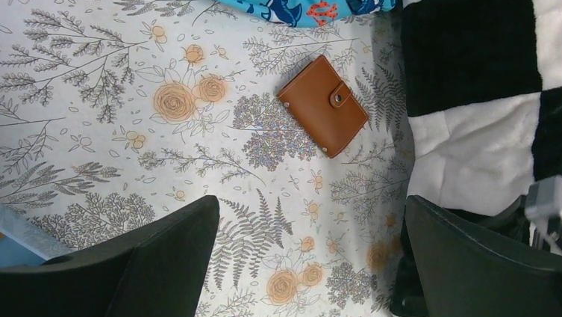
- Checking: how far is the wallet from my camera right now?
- 38.5 cm.
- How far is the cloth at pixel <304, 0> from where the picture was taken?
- 38.8 cm.
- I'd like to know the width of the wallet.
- 10.5 cm.
